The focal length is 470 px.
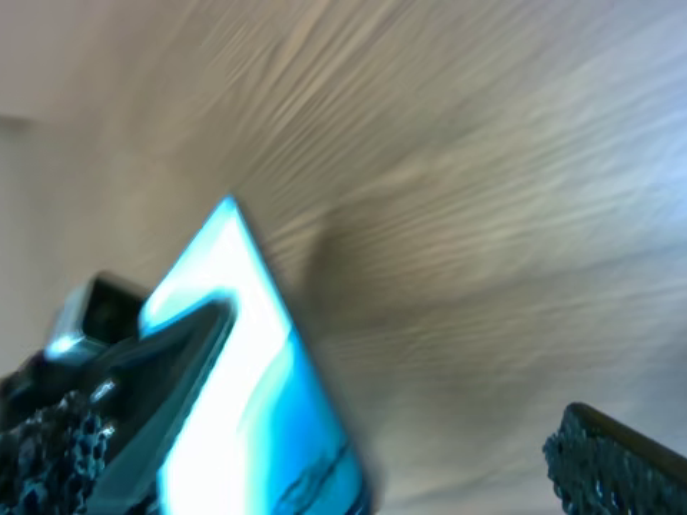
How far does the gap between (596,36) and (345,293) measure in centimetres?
18.1

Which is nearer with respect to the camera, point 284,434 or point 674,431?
point 284,434

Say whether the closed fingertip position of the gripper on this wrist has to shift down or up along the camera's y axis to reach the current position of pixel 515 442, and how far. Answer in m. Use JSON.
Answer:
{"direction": "down", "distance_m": 0.053}

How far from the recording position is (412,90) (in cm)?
24.2

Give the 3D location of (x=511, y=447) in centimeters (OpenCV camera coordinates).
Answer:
(8.0, 9.0, 22.1)

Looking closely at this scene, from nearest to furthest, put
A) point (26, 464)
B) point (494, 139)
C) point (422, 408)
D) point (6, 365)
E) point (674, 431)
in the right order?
point (26, 464) < point (674, 431) < point (494, 139) < point (422, 408) < point (6, 365)

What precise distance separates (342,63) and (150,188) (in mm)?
278

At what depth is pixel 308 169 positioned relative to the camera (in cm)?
30.2

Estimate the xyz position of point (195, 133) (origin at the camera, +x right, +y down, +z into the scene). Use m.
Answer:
(-0.128, -0.107, 0.398)

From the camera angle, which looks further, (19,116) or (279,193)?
(19,116)

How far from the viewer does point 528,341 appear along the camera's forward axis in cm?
21.1

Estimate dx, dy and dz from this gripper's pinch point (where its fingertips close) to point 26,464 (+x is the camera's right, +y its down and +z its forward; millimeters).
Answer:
(-47, -2, -24)

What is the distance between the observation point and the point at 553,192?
0.650 ft

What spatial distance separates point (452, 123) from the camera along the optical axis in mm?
228

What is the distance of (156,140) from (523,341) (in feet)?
1.265

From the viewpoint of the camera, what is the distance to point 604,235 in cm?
18.6

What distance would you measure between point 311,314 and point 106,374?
14.9cm

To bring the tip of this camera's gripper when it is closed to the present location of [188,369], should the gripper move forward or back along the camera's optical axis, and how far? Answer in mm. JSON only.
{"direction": "forward", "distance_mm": 66}

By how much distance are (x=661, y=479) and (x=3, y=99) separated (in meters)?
0.871

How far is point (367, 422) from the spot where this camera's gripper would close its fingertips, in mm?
201

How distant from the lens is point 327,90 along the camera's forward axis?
0.284 meters

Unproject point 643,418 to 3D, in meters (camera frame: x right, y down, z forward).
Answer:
(0.117, 0.063, 0.182)

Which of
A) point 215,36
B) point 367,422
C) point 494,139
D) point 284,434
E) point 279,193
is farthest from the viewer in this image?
point 215,36

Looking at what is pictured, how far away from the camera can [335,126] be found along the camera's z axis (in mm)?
282

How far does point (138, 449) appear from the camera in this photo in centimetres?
15.4
